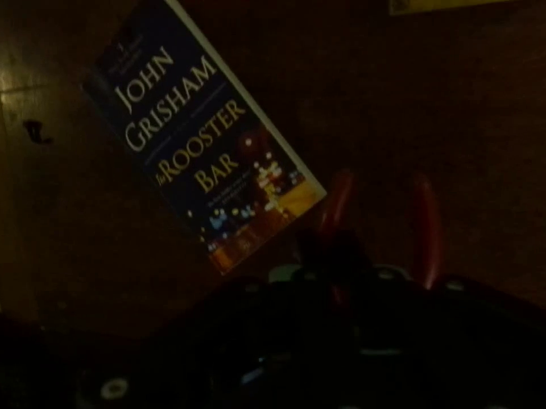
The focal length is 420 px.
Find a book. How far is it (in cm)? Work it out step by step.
Position in the image: (186, 136)
Endpoints: (117, 32), (275, 234)
Size in pixels = sqrt((275 - 117)^2 + (234 - 32)^2) = 256 px
Actual size: about 19.4 cm
Distance = focal length * actual size / size in pixels = 420 * 19.4 / 256 = 31.8 cm
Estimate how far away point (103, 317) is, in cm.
42.4
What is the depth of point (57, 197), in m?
0.409
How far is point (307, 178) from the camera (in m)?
0.288
